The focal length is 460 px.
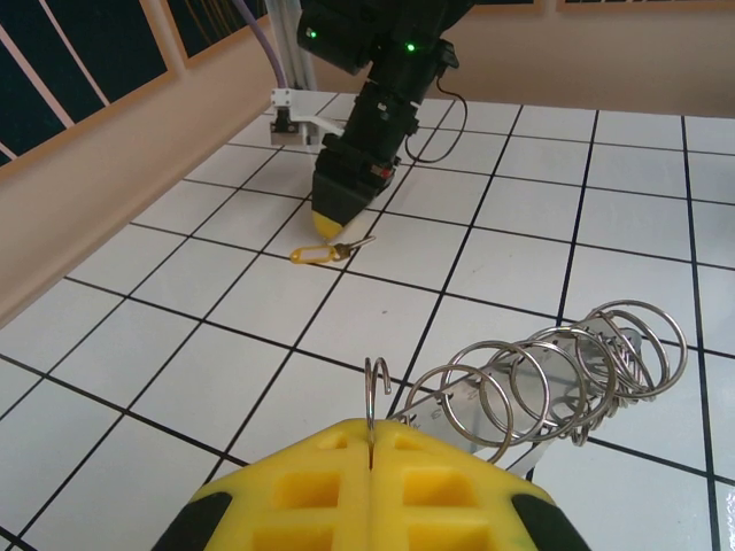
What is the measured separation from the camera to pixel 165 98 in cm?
61.8

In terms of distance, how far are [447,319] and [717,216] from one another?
292 millimetres

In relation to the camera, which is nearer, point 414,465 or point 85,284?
point 414,465

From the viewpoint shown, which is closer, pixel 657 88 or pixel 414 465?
pixel 414 465

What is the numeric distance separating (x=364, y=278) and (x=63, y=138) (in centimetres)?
38.1

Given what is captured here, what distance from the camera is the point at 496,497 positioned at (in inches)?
2.50

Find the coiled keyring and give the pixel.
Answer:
(551, 380)

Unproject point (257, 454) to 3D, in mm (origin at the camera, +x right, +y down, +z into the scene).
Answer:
(-77, 125, 322)

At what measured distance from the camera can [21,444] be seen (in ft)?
1.15

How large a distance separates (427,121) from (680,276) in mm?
391

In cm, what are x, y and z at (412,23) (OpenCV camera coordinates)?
(3.6, -19.1, 33.9)

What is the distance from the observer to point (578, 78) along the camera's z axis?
66.9 cm

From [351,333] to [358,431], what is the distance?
0.30 meters

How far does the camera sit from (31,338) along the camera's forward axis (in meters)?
0.43

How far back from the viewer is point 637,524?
26.1 centimetres

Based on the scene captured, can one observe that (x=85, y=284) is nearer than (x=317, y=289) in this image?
No

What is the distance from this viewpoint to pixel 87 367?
0.40m

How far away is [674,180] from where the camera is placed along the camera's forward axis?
0.48 m
